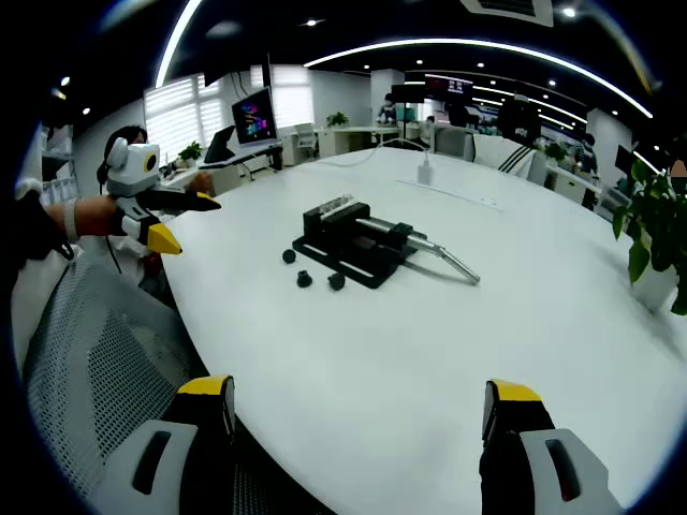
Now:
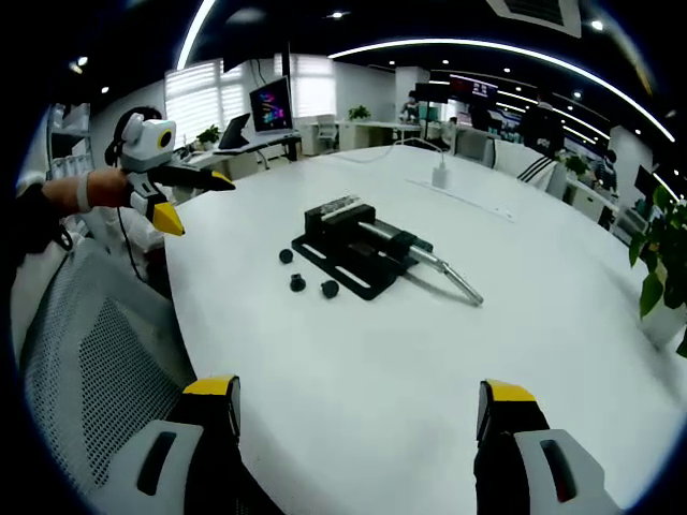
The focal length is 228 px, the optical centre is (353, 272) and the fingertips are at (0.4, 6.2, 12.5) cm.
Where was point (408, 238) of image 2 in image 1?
[405, 228]
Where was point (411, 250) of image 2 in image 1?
[409, 239]
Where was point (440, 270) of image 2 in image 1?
[438, 255]
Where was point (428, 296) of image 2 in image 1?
[428, 280]
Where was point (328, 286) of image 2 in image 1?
[335, 279]
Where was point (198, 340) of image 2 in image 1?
[207, 341]
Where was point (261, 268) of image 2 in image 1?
[263, 270]
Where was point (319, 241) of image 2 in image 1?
[319, 240]
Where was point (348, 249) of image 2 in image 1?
[349, 244]
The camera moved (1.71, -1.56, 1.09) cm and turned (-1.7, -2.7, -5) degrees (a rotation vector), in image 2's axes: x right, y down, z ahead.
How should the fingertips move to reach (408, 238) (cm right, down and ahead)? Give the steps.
Match in image 1: (405, 228)
Lens distortion: small
Without the rotation = (405, 228) rotated by (1.7, 2.7, 5) degrees = (421, 226)
Shift in x = 421 − 408 = 13 px
Pixels from centre = 421 − 353 = 68 px
Depth = (focal length × move right − pixels from centre × move ahead) / shift = (228 × 1.71 − 68 × 1.09) / 13 = (389.88 − 74.12) / 13 = 315.76 / 13 = 24.3 cm
Right of the camera ≈ 6.0 cm
Down from the camera ≈ -3.7 cm
From the fingertips = (right, down, depth) − fingertips = (6.0, -3.7, 24.3) − (0.4, 6.2, 12.5) = (5.6, -9.9, 11.8) cm
Between the fingers? no
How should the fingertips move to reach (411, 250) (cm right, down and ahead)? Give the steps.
Match in image 1: (409, 239)
Lens distortion: small
Without the rotation = (409, 239) rotated by (1.7, 2.7, 5) degrees = (424, 237)
Shift in x = 424 − 411 = 13 px
Pixels from centre = 424 − 353 = 71 px
Depth = (focal length × move right − pixels from centre × move ahead) / shift = (228 × 1.71 − 71 × 1.09) / 13 = (389.88 − 77.39) / 13 = 312.49 / 13 = 24.0 cm
Right of the camera ≈ 6.3 cm
Down from the camera ≈ -2.4 cm
From the fingertips = (right, down, depth) − fingertips = (6.3, -2.4, 24.0) − (0.4, 6.2, 12.5) = (5.9, -8.6, 11.5) cm
Between the fingers? no
